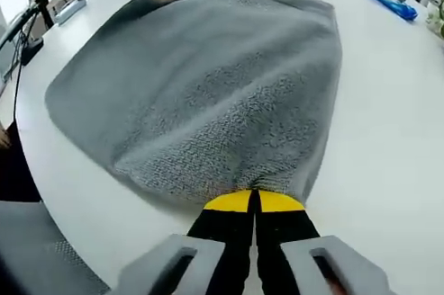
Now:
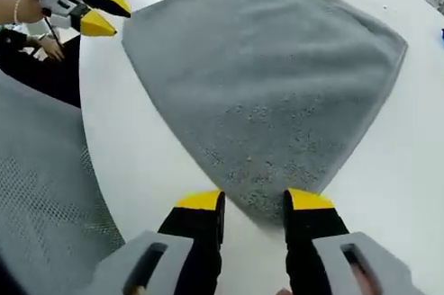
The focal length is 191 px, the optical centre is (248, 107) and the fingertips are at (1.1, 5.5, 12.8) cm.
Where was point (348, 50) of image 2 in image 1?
[287, 34]
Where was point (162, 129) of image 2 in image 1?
[126, 194]
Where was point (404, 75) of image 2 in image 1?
[347, 37]
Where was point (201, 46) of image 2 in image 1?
[133, 87]
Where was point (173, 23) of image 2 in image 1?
[98, 72]
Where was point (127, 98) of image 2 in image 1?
[79, 177]
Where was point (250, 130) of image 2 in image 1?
[224, 147]
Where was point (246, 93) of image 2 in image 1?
[204, 117]
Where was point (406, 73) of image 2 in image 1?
[348, 35]
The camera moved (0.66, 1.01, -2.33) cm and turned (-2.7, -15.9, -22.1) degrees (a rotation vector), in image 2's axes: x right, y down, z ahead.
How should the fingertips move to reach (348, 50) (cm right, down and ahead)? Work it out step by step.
In image 1: (287, 34)
Lens distortion: too large to triangulate
Depth by eye ≈ 21.5 cm
Right of the camera ≈ 13.0 cm
Down from the camera ≈ -7.4 cm
Offset = (right, down, depth) − fingertips = (13.0, -7.4, 21.5) − (1.1, 5.5, 12.8) = (11.9, -12.9, 8.7) cm
Is that point where the fingertips would close? no
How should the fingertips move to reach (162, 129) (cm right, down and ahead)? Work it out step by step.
In image 1: (126, 194)
Lens distortion: too large to triangulate
Depth by eye ≈ 16.0 cm
Right of the camera ≈ -7.8 cm
Down from the camera ≈ 2.0 cm
Offset = (right, down, depth) − fingertips = (-7.8, 2.0, 16.0) − (1.1, 5.5, 12.8) = (-8.9, -3.5, 3.2) cm
Is that point where the fingertips would close? no
